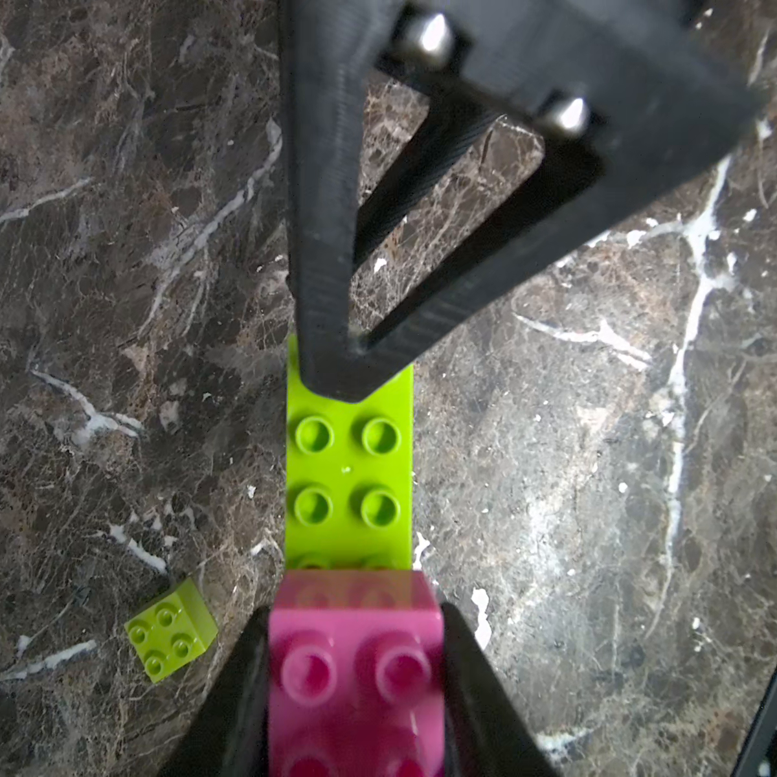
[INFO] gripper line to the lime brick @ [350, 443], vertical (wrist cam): 3 cm up.
